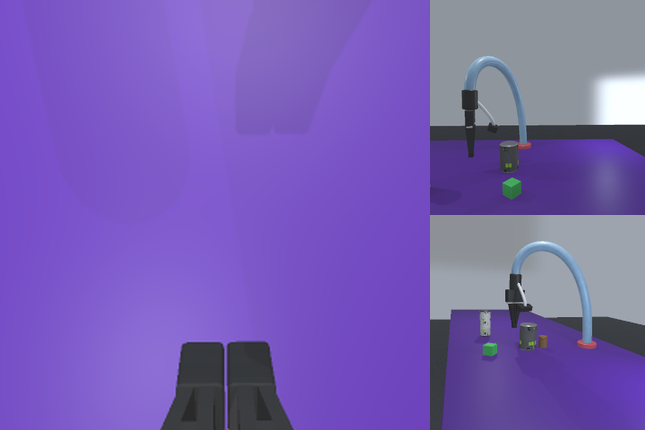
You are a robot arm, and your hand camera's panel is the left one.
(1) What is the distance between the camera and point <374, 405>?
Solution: roughly 19.9 cm
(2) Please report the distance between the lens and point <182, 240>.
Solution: roughly 17.4 cm
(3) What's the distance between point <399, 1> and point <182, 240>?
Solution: roughly 10.6 cm
